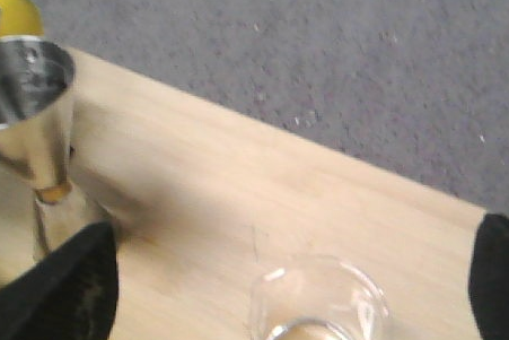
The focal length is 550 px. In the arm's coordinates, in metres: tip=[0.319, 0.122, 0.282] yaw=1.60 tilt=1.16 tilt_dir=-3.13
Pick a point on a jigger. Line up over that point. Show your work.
Jigger: pixel (5, 94)
Spot straight below the gripper: below the picture
Offset right in the picture ≈ -0.101 m
Offset up in the picture ≈ 0.083 m
Picture right, in the arm's axes = (cos(yaw), sin(yaw)) = (cos(1.60), sin(1.60)) = (-0.029, 1.000)
Picture up, in the arm's axes = (-sin(yaw), cos(yaw)) = (-1.000, -0.029)
Move = offset right × picture right + offset up × picture up = -0.101 × (-0.029, 1.000) + 0.083 × (-1.000, -0.029) = (-0.080, -0.103) m
Target = tip + move = (0.319, 0.122) + (-0.080, -0.103) = (0.239, 0.019) m
Distance to move = √((-0.080)² + (-0.103)²) = 0.130 m
Already lined up (within 0.02 m)? 0.130 ≥ 0.02, so no
